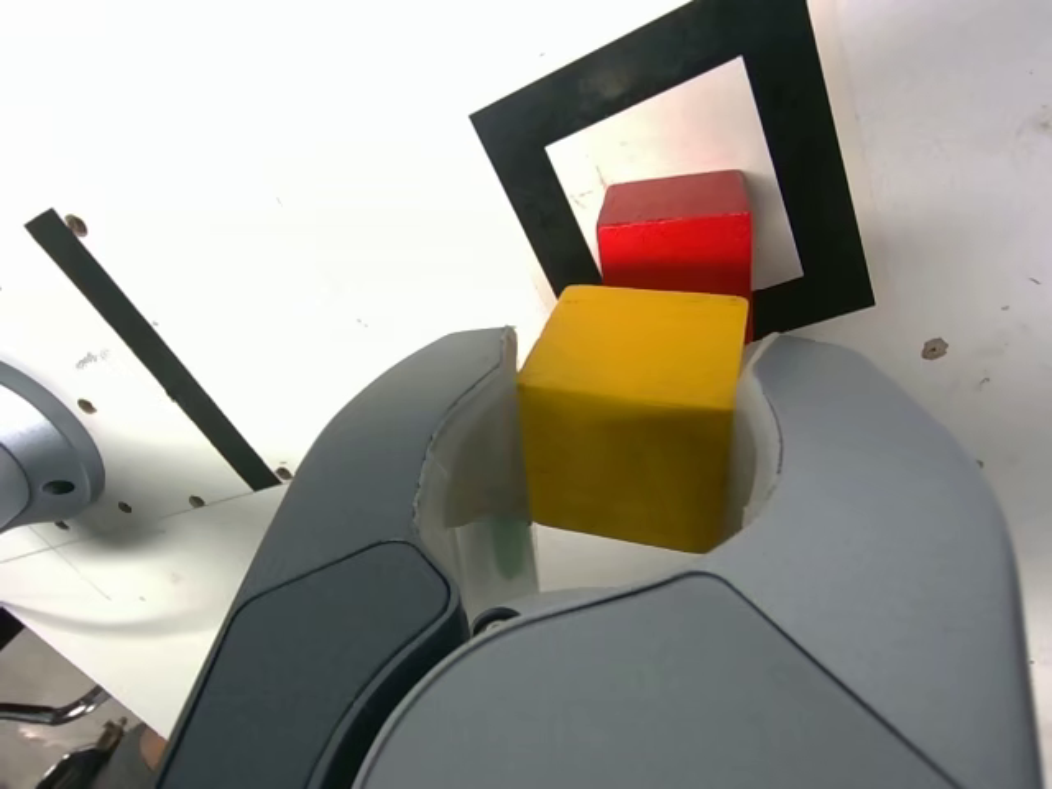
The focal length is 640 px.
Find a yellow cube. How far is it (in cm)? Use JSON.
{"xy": [628, 410], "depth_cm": 11.3}
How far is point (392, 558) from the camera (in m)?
0.074
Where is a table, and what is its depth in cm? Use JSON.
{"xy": [296, 114], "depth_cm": 21.0}
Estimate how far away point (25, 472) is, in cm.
31.4
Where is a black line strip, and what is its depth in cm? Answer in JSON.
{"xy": [140, 346], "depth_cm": 28.2}
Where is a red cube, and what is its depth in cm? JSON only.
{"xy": [673, 230], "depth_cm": 16.6}
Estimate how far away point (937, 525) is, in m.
0.065
